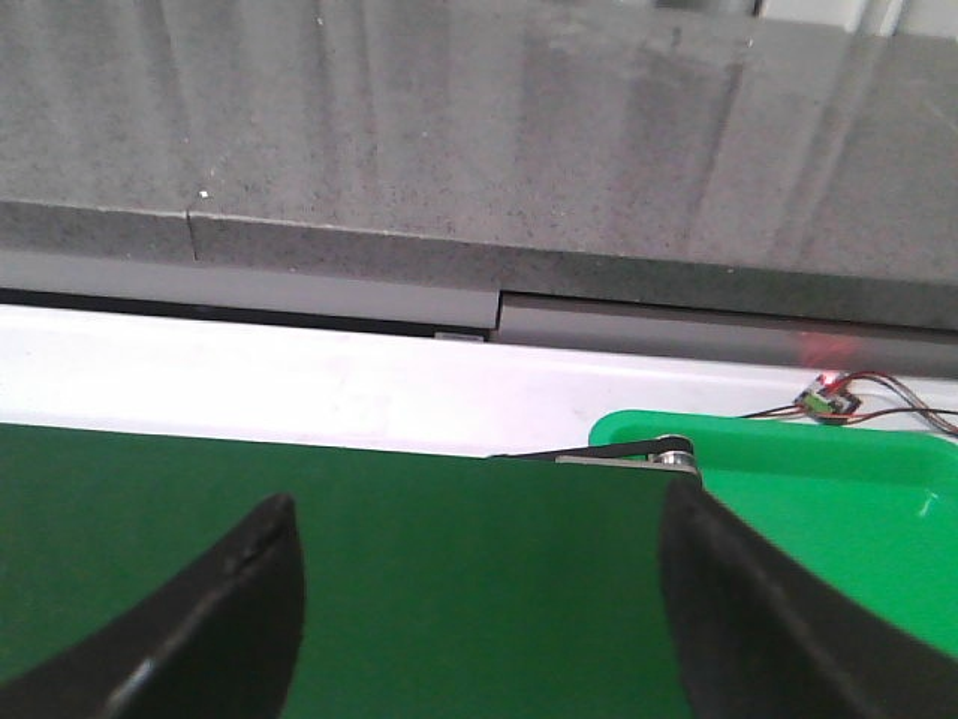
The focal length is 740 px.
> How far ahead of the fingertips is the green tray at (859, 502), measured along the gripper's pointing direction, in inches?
12.6 inches
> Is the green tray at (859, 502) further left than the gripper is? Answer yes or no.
No
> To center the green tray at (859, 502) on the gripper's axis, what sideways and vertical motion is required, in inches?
9.7 inches to the right, 7.7 inches down
